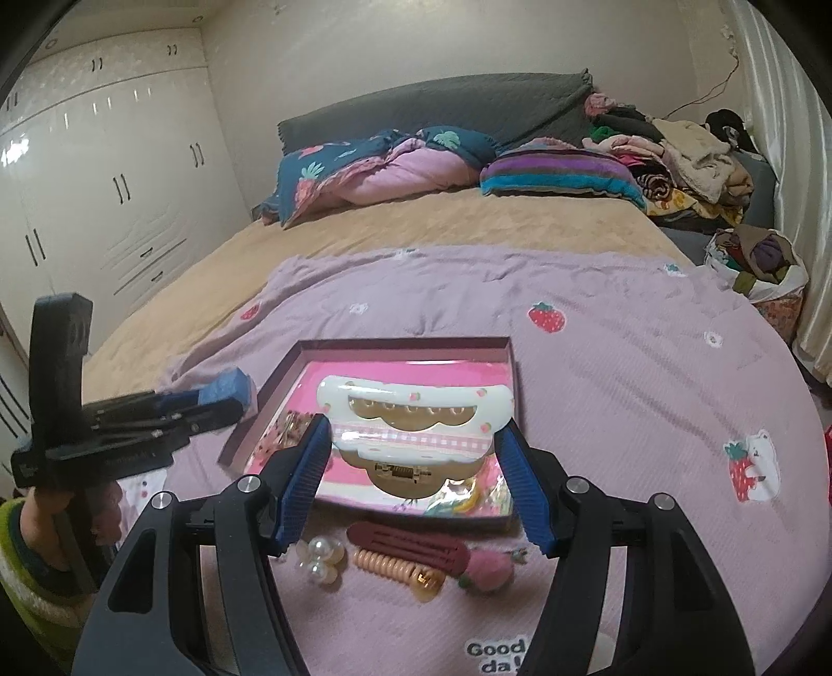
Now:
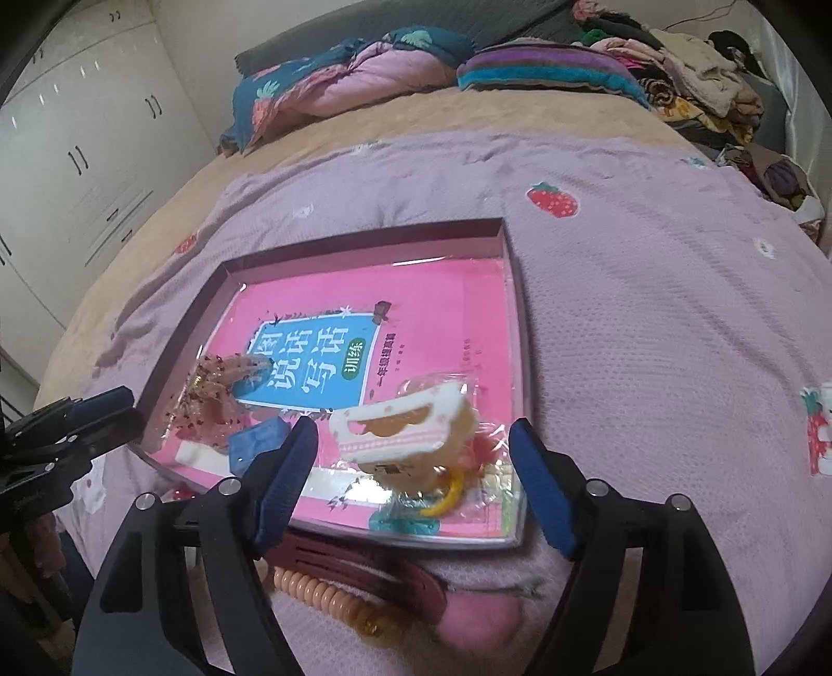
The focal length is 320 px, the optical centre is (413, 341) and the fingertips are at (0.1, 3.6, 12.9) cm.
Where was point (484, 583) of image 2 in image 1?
[489, 553]
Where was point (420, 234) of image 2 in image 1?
[452, 344]
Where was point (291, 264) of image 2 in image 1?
[355, 353]
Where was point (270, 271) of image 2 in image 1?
[338, 354]
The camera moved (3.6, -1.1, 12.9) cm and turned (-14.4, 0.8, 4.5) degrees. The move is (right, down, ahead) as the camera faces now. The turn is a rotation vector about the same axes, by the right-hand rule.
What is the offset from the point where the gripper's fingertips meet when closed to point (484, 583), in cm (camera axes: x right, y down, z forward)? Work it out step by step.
Same point in image 1: (489, 553)
Lens distortion: significant, but it mostly cancels in the depth
With the camera's turn undone = (489, 553) rotated by (14.4, -0.8, -4.5) degrees = (487, 446)
Disparity in y = 446 - 583 = -137 px
Pixels from centre = 446 - 341 = 105 px
Depth = (focal length * move down - pixels from centre * move ahead) / disparity = (320 * (-1.1) - 105 * 12.9) / (-137) = (-352 - 1354.5) / (-137) = -1706.5 / (-137) = 12.5 cm
Right of the camera: about 3.6 cm
Down from the camera: about 12.3 cm
From the fingertips = (right, down, depth) - fingertips = (3.6, 12.3, 12.5) - (0.1, 3.6, 12.9) = (3.5, 8.7, -0.4) cm
Is that point where the fingertips would close? no
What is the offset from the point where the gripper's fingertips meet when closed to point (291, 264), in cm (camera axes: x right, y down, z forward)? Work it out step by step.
Same point in image 1: (355, 353)
Lens distortion: too large to triangulate
Estimated depth: about 30.2 cm
Right of the camera: about -12.4 cm
Down from the camera: about -7.8 cm
From the fingertips = (right, down, depth) - fingertips = (-12.4, -7.8, 30.2) - (0.1, 3.6, 12.9) = (-12.5, -11.4, 17.3) cm
Is that point where the fingertips would close? no
